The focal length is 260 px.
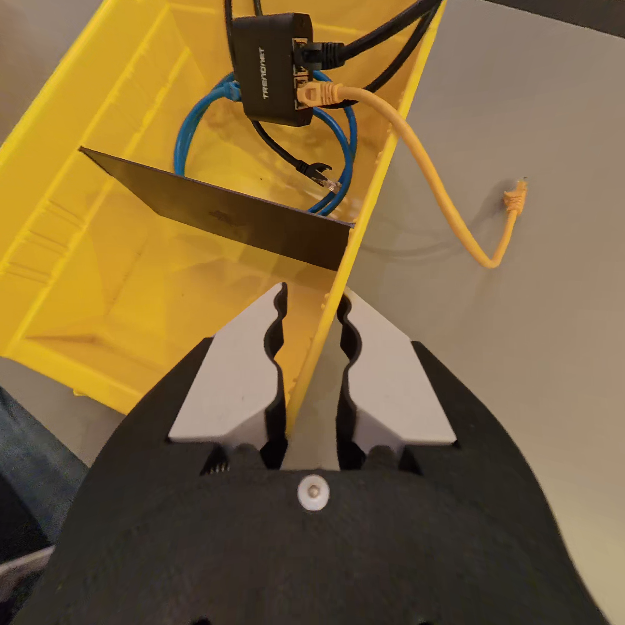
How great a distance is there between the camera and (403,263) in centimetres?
21.8

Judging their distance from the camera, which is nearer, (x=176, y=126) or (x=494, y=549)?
(x=494, y=549)

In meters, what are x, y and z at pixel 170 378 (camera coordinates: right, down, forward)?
(-0.042, 0.019, 0.078)

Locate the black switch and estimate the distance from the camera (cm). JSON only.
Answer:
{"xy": [270, 71], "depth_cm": 16.1}

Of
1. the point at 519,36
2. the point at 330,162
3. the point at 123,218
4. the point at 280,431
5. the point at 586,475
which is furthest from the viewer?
the point at 519,36

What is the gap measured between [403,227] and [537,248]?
105mm

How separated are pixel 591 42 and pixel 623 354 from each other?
29.4 cm

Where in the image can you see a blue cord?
(353,125)

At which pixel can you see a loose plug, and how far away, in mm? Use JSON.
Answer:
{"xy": [314, 172], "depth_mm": 203}

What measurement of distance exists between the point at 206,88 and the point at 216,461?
0.31m

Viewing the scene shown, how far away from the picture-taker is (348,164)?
7.60 inches

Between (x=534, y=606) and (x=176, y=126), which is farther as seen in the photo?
(x=176, y=126)

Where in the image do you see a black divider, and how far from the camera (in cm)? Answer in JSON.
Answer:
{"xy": [236, 216], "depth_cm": 18.3}

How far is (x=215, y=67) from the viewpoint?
0.740ft

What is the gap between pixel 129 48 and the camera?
0.605ft

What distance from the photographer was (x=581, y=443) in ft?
0.57

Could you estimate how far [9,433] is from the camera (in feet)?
0.78

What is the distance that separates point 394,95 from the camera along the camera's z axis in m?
0.19

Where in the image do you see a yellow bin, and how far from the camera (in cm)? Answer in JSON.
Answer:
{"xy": [84, 142], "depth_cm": 17.6}

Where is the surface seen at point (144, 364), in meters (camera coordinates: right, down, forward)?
(-0.133, 0.041, 0.207)

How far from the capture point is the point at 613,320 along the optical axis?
19.0 cm

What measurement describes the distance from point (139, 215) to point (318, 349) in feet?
0.68

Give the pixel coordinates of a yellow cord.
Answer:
(406, 135)
